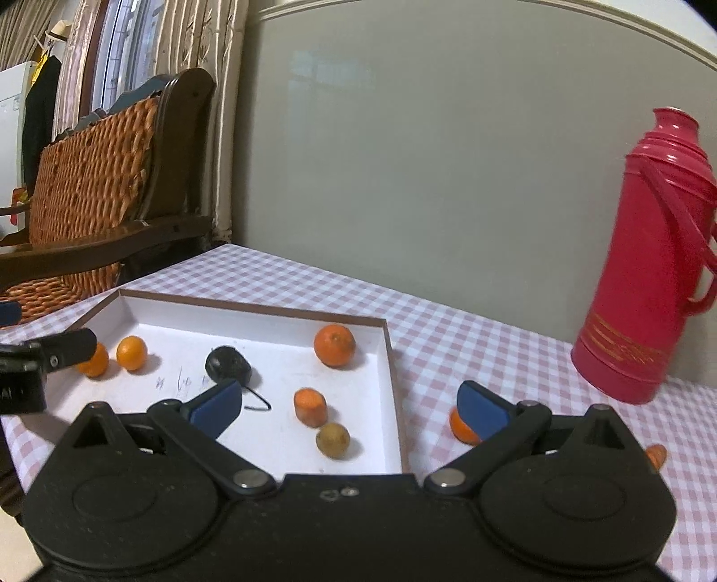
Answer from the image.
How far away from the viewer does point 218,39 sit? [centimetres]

The depth is 52.0 centimetres.

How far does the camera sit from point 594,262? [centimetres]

The depth is 40.1 centimetres.

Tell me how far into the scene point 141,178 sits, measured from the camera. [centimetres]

Roughly 54.9 centimetres from the viewpoint.

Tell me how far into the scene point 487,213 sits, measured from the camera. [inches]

Roughly 18.4 inches.

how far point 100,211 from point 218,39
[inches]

It's about 19.1 inches.

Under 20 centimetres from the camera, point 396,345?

no

